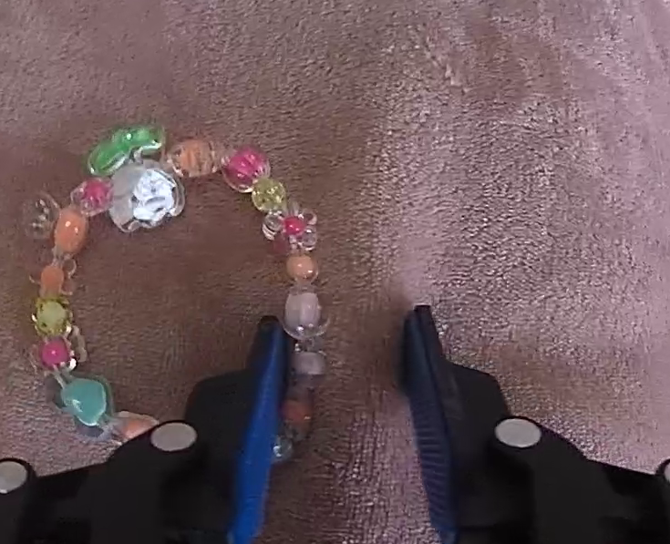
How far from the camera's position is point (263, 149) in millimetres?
129

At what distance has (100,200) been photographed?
12.2cm

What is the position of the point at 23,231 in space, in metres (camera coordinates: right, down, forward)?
(-0.073, -0.007, 0.116)

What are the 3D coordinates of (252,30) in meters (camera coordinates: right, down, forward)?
(-0.022, -0.064, 0.139)

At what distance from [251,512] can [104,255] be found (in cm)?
7.2

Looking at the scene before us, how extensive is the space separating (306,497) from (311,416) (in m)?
0.017

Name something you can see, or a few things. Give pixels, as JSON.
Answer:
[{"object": "colourful bead bracelet", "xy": [173, 273]}]

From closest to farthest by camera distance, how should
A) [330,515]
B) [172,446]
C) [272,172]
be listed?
[172,446], [330,515], [272,172]

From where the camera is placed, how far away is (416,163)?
0.129 m

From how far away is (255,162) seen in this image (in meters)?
0.129

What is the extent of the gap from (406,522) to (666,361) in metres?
0.083

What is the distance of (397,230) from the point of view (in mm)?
124

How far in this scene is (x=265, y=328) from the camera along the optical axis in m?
0.111

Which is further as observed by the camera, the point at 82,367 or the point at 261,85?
the point at 261,85

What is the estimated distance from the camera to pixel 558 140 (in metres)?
0.137

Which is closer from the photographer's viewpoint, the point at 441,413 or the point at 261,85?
the point at 441,413

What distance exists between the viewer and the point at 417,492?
106mm

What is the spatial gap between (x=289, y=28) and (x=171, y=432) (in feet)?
0.355
